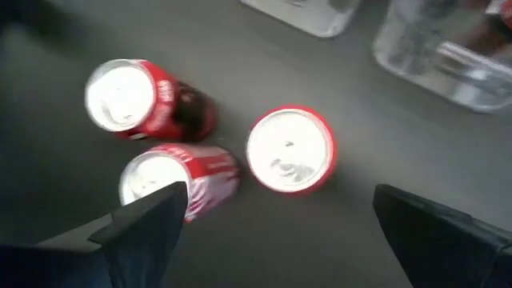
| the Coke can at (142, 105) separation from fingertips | 5 in |
